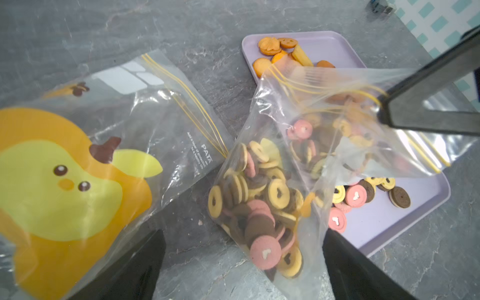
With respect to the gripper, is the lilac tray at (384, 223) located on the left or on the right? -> right
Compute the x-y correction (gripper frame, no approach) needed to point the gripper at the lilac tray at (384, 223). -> 19.3cm to the right; 10.4cm down
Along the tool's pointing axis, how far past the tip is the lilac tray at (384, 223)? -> 9.5cm
